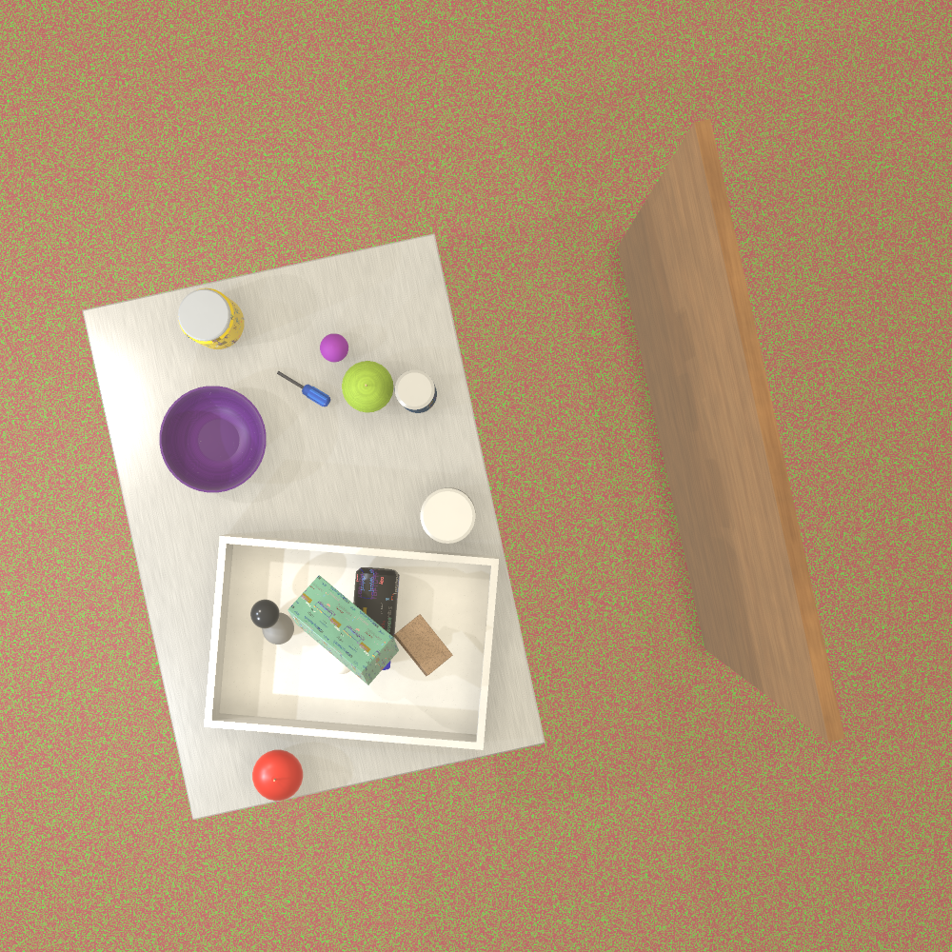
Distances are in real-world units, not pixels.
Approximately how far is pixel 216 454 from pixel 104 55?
1095 millimetres

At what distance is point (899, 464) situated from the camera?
3195 mm

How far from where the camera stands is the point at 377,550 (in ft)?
7.799

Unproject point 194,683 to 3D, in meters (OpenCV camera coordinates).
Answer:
(-0.393, 0.290, 2.452)

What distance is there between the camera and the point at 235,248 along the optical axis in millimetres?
3195

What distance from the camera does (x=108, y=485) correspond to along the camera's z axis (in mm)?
3195

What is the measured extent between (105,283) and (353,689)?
1110mm

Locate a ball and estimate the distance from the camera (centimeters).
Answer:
(280, 630), 240.6 centimeters

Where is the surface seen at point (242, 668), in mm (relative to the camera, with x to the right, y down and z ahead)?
(-326, 269, 2449)

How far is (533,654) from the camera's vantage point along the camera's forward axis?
125.76 inches

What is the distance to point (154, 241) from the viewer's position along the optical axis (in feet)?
10.481

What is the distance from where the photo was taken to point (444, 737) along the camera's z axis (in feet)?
7.868

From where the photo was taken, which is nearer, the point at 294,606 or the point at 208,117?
the point at 294,606

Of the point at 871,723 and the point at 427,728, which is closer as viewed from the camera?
the point at 427,728

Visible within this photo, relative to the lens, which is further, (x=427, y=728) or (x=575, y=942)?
(x=575, y=942)

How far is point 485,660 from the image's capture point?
237.7cm

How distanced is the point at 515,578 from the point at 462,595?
2.464 ft

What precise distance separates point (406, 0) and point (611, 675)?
1.285 metres
